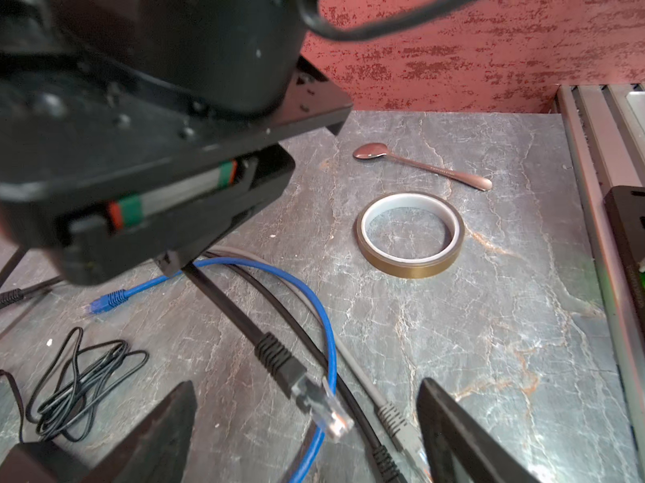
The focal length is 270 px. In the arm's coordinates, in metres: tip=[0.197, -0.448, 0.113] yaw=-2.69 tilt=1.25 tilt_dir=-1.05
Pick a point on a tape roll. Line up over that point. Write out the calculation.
Tape roll: at (401, 267)
Where the gripper would land: (335, 453)
Offset right in the picture ≈ 0.067 m
Offset up in the picture ≈ 0.113 m
Picture right, in the arm's axes = (cos(yaw), sin(yaw)) = (cos(-2.69), sin(-2.69)) = (-0.900, -0.436)
Picture up, in the arm's axes = (-sin(yaw), cos(yaw)) = (0.436, -0.900)
Move = offset right × picture right + offset up × picture up = 0.067 × (-0.900, -0.436) + 0.113 × (0.436, -0.900) = (-0.011, -0.131) m
Target = tip + move = (0.197, -0.448) + (-0.011, -0.131) = (0.186, -0.579) m
Distance to move = √((-0.011)² + (-0.131)²) = 0.131 m
Lined up to begin with (within 0.02 m)? 0.131 ≥ 0.02, so no
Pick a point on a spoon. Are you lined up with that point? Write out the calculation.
Spoon: at (374, 149)
Where the gripper would land: (335, 453)
Offset right in the picture ≈ 0.077 m
Offset up in the picture ≈ 0.289 m
Picture right, in the arm's axes = (cos(yaw), sin(yaw)) = (cos(-2.69), sin(-2.69)) = (-0.900, -0.436)
Picture up, in the arm's axes = (-sin(yaw), cos(yaw)) = (0.436, -0.900)
Move = offset right × picture right + offset up × picture up = 0.077 × (-0.900, -0.436) + 0.289 × (0.436, -0.900) = (0.057, -0.294) m
Target = tip + move = (0.197, -0.448) + (0.057, -0.294) = (0.254, -0.742) m
Distance to move = √(0.057² + (-0.294)²) = 0.299 m
Lined up (within 0.02 m)? 0.299 ≥ 0.02, so no
